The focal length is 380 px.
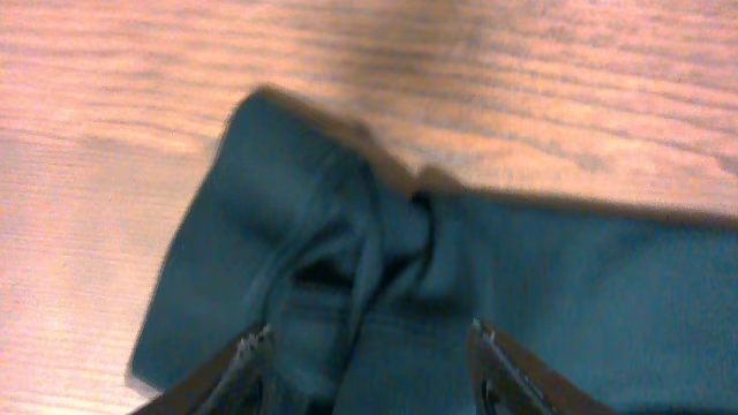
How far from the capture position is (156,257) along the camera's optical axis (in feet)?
0.754

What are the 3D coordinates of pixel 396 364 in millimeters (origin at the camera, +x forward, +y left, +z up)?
(200, -13, -84)

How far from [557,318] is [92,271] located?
0.930 ft

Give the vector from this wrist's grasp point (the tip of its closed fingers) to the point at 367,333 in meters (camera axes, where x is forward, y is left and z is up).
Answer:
(0.110, 0.002, -0.035)

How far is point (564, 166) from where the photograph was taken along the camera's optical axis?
21.6cm

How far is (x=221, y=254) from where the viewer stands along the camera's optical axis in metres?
0.221

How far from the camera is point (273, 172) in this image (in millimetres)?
215

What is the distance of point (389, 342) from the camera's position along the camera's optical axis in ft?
0.665

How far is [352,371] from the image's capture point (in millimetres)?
201

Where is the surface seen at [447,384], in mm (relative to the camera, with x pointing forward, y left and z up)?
(198, -40, -94)

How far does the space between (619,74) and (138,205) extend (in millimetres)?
295

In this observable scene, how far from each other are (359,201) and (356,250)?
2.8 cm

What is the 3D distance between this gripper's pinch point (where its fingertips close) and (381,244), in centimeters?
11.2

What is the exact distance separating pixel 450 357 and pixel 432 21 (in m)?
0.189

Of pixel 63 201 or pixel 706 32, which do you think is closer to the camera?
pixel 706 32

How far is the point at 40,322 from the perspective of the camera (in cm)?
23.5

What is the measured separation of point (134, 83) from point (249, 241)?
0.119 m

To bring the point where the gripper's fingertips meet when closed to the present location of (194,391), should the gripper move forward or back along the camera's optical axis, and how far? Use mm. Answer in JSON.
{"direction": "back", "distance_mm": 35}

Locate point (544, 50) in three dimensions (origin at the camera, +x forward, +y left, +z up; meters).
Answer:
(0.213, -0.099, 0.090)

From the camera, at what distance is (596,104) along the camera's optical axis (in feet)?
0.701

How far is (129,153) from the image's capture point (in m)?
0.226

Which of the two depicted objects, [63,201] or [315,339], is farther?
[63,201]

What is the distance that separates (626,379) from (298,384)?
192 mm

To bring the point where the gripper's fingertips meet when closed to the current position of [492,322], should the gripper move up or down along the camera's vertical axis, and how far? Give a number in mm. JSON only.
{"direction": "down", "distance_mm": 31}
